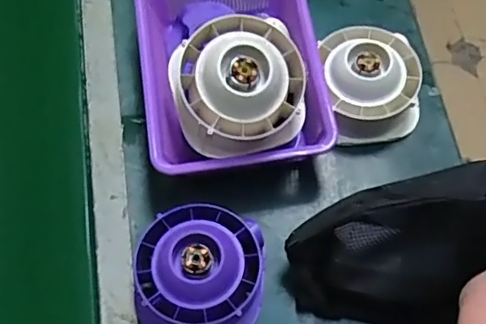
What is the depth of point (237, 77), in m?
0.54
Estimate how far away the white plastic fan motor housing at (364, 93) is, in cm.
65.4
